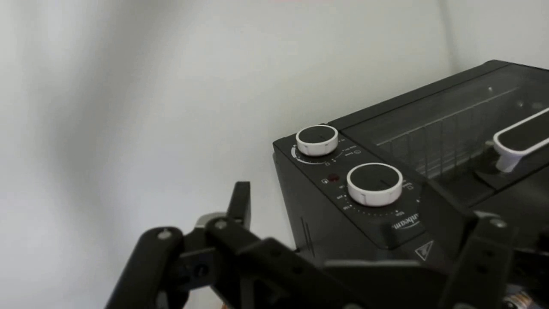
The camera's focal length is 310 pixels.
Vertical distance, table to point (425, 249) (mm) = 198
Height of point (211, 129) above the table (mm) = 0
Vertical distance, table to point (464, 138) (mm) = 82
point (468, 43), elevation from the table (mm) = 0
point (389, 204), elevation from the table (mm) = 166
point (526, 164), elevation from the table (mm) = 187
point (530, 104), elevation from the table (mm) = 95
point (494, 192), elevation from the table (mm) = 191
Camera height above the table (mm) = 329
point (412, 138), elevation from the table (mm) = 79
